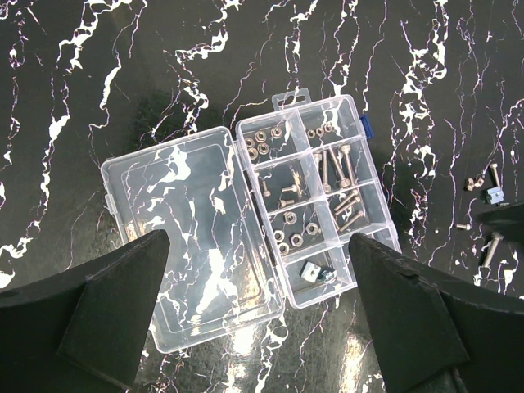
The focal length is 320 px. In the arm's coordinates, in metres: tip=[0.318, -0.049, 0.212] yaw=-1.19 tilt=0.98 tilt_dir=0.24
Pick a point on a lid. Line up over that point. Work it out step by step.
Lid: at (182, 186)
Where the gripper would land: (222, 234)
Error right in the picture ~ -0.043 m
Error up in the picture ~ 0.051 m
Picture right, in the arm's axes = (cos(yaw), sin(yaw)) = (cos(-1.19), sin(-1.19)) = (0.372, -0.928)
Picture up, in the arm's axes = (-sin(yaw), cos(yaw)) = (0.928, 0.372)
Move = error right * picture right + error up * picture up = -0.043 * (0.372, -0.928) + 0.051 * (0.928, 0.372) = (0.031, 0.059) m
New position = tip + move = (0.318, -0.049) + (0.031, 0.059) = (0.349, 0.010) m
Length of the move = sqrt(0.031**2 + 0.059**2) = 0.067 m
Already lined up (within 0.02 m)? 0.067 >= 0.02, so no
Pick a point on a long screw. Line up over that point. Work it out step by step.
Long screw: at (488, 261)
Where the gripper would land: (222, 234)
Error right in the picture ~ 0.341 m
Error up in the picture ~ -0.032 m
Picture right, in the arm's axes = (cos(yaw), sin(yaw)) = (cos(-1.19), sin(-1.19)) = (0.372, -0.928)
Picture up, in the arm's axes = (-sin(yaw), cos(yaw)) = (0.928, 0.372)
Move = error right * picture right + error up * picture up = 0.341 * (0.372, -0.928) + (-0.032) * (0.928, 0.372) = (0.097, -0.328) m
New position = tip + move = (0.318, -0.049) + (0.097, -0.328) = (0.415, -0.377) m
Length of the move = sqrt(0.097**2 + (-0.328)**2) = 0.342 m
Already lined up (within 0.02 m)? 0.342 >= 0.02, so no
